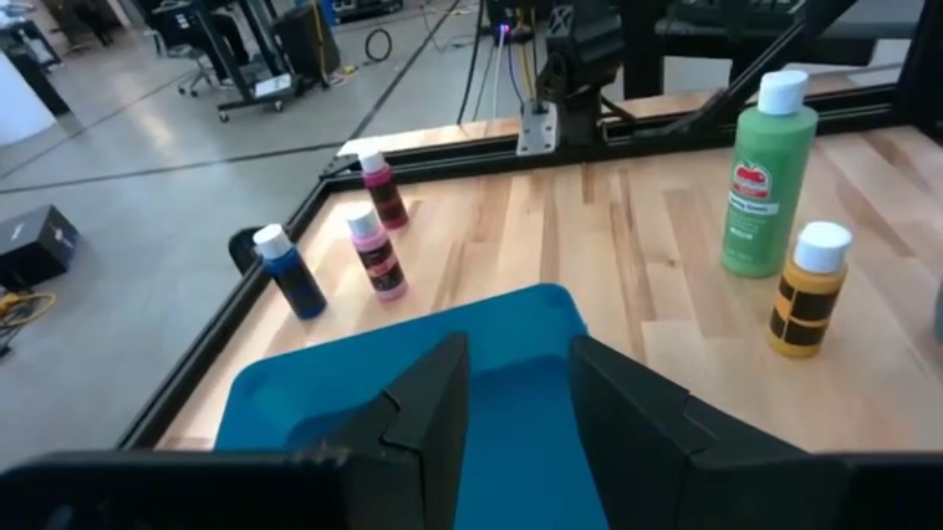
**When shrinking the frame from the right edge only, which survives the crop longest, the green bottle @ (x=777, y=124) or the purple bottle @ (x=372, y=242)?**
the purple bottle

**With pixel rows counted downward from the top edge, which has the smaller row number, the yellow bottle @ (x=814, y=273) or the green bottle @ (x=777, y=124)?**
the green bottle

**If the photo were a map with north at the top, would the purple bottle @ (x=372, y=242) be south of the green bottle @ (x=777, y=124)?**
yes

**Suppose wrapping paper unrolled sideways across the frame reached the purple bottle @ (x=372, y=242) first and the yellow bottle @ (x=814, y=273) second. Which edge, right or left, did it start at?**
left

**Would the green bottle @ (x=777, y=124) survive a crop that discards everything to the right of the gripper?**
no

